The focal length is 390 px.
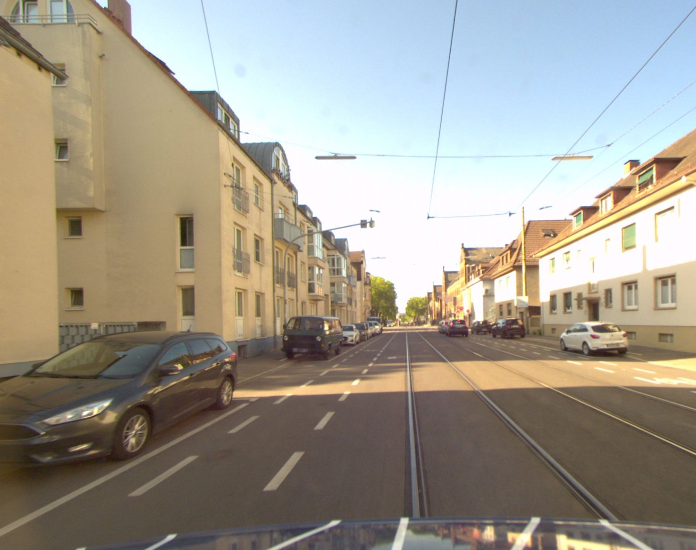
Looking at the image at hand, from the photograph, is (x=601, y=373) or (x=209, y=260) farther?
(x=209, y=260)

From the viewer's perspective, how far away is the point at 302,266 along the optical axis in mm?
27557

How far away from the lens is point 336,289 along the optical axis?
135ft

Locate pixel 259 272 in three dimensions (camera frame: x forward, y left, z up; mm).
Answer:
(19430, 4042, -2)

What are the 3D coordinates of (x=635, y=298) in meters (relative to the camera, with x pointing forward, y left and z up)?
(17.50, -14.40, -1.07)

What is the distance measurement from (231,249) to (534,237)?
35167 millimetres

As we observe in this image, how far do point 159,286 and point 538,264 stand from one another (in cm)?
3416

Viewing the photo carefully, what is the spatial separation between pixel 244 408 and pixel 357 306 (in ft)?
155

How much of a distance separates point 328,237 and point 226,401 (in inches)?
1430

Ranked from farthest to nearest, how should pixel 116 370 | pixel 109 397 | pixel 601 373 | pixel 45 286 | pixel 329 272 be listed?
pixel 329 272
pixel 601 373
pixel 45 286
pixel 116 370
pixel 109 397

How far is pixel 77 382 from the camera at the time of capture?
5964 mm

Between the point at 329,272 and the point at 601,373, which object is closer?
the point at 601,373

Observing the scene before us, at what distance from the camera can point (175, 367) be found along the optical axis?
6765mm

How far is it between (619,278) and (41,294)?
22.8 metres

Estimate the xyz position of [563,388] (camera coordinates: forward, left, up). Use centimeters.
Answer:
(831, -513, -267)

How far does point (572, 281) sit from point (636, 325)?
25.4ft

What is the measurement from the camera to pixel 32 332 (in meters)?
8.85

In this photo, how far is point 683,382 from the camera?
9045mm

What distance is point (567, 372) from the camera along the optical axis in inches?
433

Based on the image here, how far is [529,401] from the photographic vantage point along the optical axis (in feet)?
23.3

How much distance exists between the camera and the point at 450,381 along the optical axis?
404 inches

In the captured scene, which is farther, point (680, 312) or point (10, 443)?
point (680, 312)

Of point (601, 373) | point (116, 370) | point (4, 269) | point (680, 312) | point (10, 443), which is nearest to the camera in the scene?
point (10, 443)
